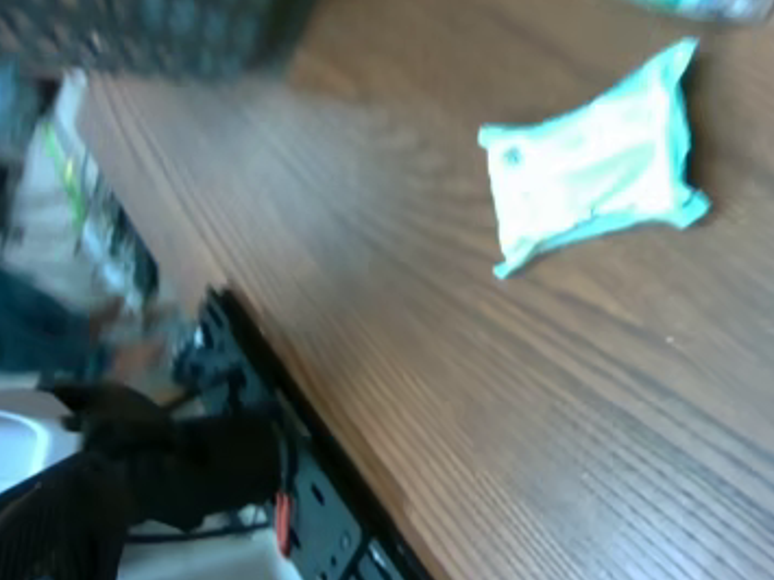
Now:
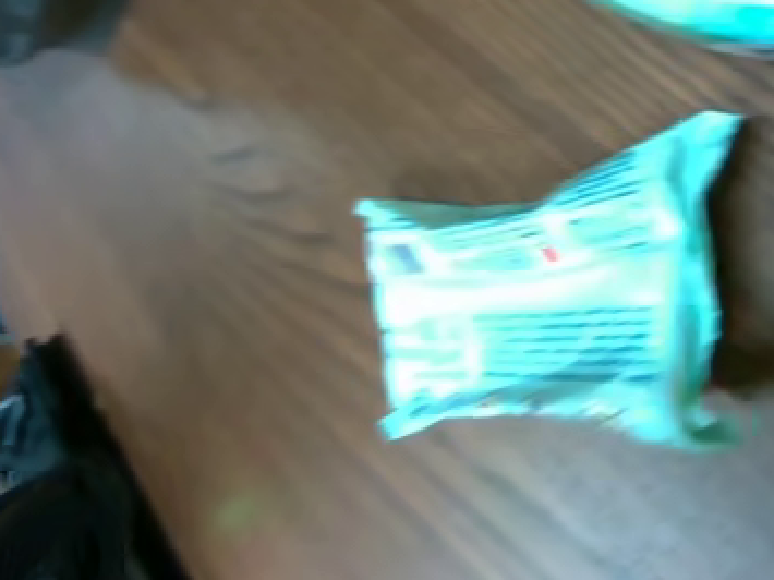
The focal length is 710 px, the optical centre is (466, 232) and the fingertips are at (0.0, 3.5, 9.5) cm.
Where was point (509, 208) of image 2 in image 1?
[572, 109]
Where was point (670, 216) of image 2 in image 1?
[662, 93]
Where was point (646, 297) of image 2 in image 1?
[651, 136]
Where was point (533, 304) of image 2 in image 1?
[589, 161]
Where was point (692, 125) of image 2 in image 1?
[669, 49]
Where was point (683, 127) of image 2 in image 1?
[665, 51]
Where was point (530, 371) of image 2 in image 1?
[590, 198]
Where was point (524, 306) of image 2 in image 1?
[584, 164]
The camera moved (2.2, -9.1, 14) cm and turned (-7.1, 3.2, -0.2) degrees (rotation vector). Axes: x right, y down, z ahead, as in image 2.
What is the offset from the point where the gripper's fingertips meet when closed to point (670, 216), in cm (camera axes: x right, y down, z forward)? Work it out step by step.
Match in image 1: (662, 93)
Lens distortion: small
With the camera's turn undone = (662, 93) rotated by (7.1, -3.2, 0.2) degrees = (626, 2)
Disparity in y = 2 - 216 = -214 px
Pixels from centre = 2 - 232 = -230 px
Depth = (focal length · move down - pixels from centre · move ahead) / disparity = (710 · (-9.1) - (-230) · 14) / (-214) = (-6461 - (-3220)) / (-214) = -3241 / (-214) = 15.1 cm
Right of the camera = (x - centre x) · depth / focal length = (670 - 466) · 15.1 / 710 = 4.3 cm
Down from the camera = (y - centre y) · depth / focal length = (216 - 232) · 15.1 / 710 = -0.3 cm
From the fingertips = (right, down, depth) - fingertips = (4.3, -0.3, 15.1) - (0.0, 3.5, 9.5) = (4.3, -3.8, 5.6) cm
Between the fingers? no
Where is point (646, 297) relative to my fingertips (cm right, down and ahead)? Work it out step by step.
Match in image 1: (651, 136)
Lens distortion: small
With the camera's turn undone = (651, 136) rotated by (7.1, -3.2, 0.2) degrees = (614, 47)
Disparity in y = 47 - 297 = -250 px
Pixels from centre = 47 - 232 = -185 px
Depth = (focal length · move down - pixels from centre · move ahead) / disparity = (710 · (-9.1) - (-185) · 14) / (-250) = (-6461 - (-2590)) / (-250) = -3871 / (-250) = 15.5 cm
Right of the camera = (x - centre x) · depth / focal length = (646 - 466) · 15.5 / 710 = 3.9 cm
Down from the camera = (y - centre y) · depth / focal length = (297 - 232) · 15.5 / 710 = 1.4 cm
From the fingertips = (right, down, depth) - fingertips = (3.9, 1.4, 15.5) - (0.0, 3.5, 9.5) = (3.9, -2.1, 6.0) cm
Between the fingers? no
